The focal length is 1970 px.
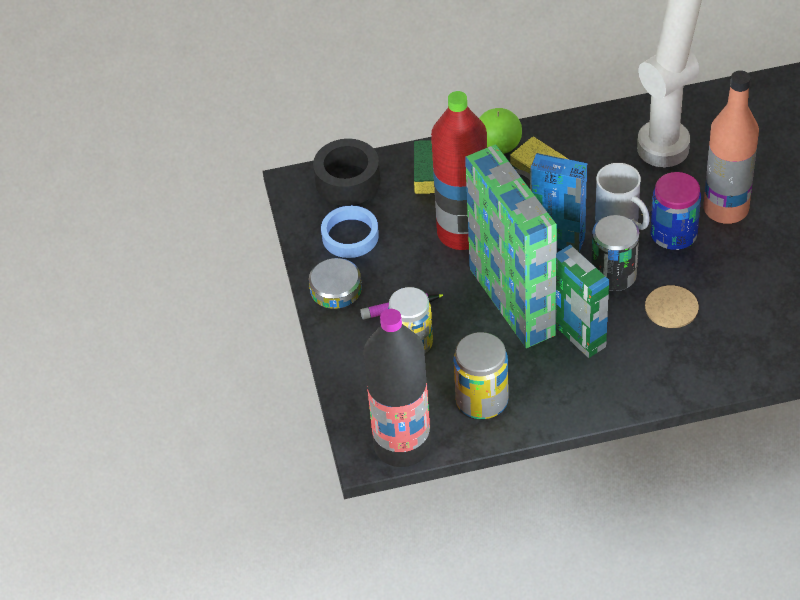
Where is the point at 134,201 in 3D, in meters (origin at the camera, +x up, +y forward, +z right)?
(0.213, 4.261, -0.574)

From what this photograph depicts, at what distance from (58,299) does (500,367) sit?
4.667 ft

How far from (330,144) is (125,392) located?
838 millimetres

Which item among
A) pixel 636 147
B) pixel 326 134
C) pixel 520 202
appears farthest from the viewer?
pixel 326 134

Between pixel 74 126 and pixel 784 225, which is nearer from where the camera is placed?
pixel 784 225

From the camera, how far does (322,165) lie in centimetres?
334.3

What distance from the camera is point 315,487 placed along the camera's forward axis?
3.766 m

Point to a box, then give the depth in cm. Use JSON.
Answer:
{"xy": [581, 301], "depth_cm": 302.9}

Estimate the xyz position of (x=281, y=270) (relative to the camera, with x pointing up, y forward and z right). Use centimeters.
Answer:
(6.2, 411.5, -24.7)

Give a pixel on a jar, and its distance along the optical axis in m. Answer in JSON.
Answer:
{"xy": [481, 375], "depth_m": 2.962}

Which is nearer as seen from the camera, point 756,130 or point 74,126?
point 756,130

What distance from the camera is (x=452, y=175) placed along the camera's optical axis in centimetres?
313.2

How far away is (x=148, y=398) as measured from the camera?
3922mm

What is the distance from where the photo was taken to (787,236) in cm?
325.1

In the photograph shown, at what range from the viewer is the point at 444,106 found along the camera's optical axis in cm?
439.3

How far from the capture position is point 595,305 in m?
3.020

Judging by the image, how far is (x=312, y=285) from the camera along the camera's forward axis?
3194 millimetres

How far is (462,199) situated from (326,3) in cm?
157.3

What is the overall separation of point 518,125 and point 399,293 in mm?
452
